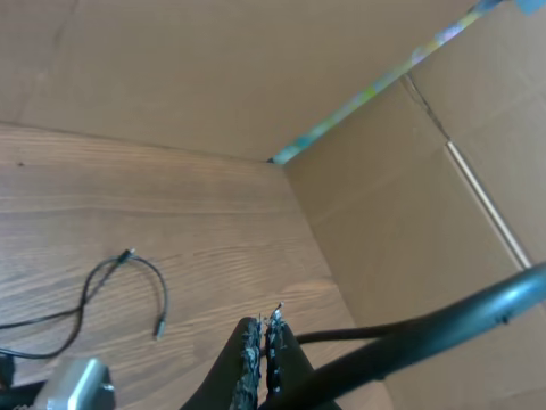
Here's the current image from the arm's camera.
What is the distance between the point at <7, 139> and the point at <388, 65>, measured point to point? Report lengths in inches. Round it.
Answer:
Looks like 32 in.
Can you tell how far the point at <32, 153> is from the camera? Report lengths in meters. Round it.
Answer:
Roughly 0.59 m from the viewpoint.
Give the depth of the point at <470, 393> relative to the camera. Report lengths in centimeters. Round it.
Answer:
Roughly 86 cm from the viewpoint.
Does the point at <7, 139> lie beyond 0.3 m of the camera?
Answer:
Yes
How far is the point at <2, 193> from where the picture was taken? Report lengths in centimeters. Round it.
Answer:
Looks like 52 cm.
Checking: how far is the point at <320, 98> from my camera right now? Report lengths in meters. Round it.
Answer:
0.92 m.
